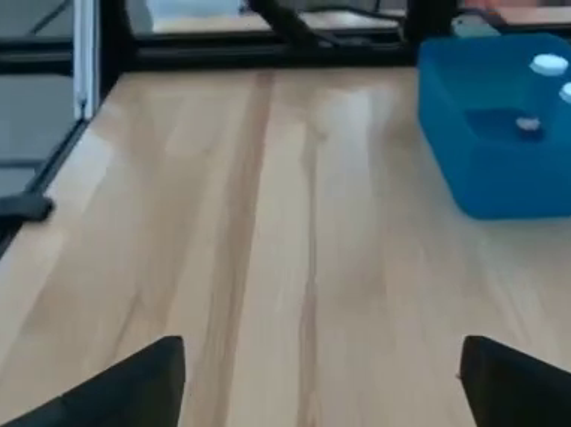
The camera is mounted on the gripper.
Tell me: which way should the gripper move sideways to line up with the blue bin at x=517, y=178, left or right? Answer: right
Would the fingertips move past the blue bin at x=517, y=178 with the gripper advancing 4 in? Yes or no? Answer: no
